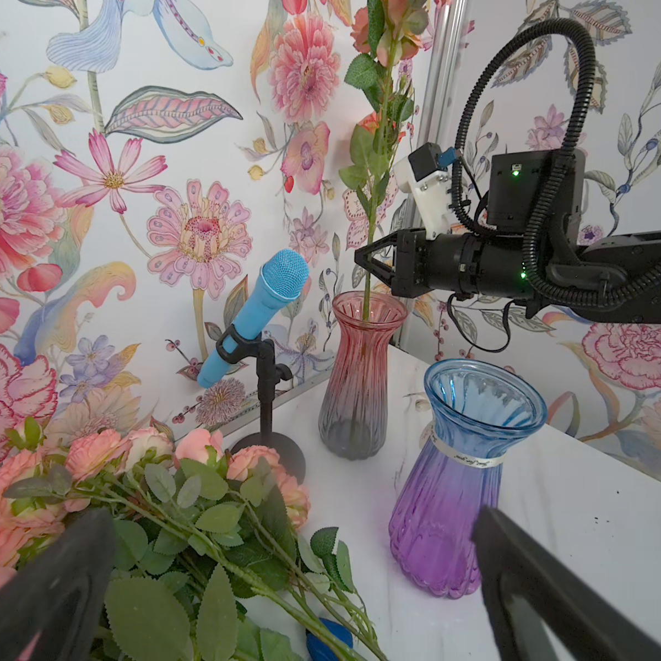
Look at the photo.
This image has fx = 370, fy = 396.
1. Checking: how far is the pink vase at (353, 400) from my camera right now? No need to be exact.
51 centimeters
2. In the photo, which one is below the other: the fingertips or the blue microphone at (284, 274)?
the fingertips
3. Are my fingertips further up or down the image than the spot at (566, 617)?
up
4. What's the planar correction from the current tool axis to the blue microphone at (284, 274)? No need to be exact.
left by 1 centimeter, down by 4 centimeters
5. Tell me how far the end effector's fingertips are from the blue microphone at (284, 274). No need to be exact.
29 centimeters
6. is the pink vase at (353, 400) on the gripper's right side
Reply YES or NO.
YES
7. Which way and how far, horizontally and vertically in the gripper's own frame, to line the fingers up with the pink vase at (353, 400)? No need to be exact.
right by 8 centimeters and down by 23 centimeters
